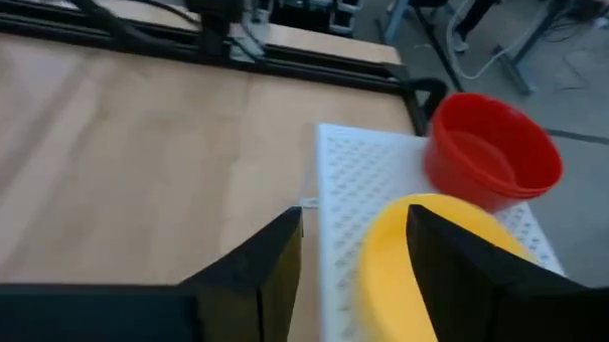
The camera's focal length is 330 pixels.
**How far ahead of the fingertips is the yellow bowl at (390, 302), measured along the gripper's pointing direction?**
4.1 cm

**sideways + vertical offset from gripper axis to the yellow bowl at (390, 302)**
right 2.7 cm, down 7.5 cm

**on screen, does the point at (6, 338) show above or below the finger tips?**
below

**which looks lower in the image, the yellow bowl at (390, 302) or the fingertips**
the yellow bowl at (390, 302)

